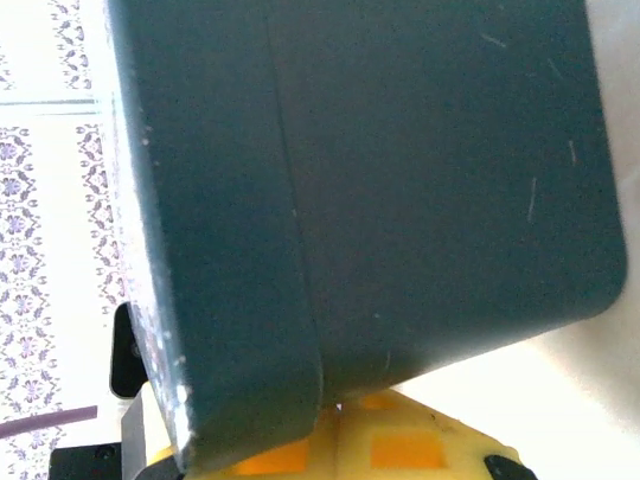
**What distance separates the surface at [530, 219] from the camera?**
approx. 0.071 meters

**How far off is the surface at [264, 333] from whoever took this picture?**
approx. 0.056 meters

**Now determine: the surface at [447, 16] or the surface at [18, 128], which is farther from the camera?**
the surface at [18, 128]

